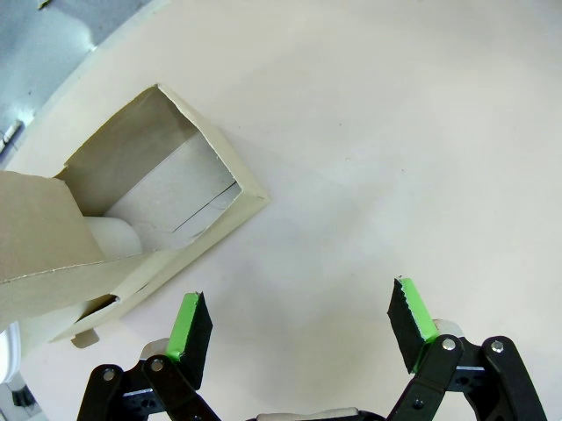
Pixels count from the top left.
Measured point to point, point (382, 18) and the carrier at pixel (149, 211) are 27 centimeters apart.
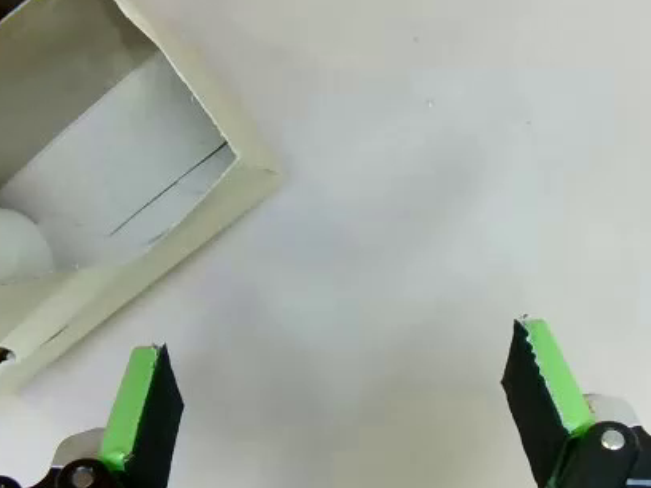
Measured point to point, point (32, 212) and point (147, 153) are 7 centimeters apart.
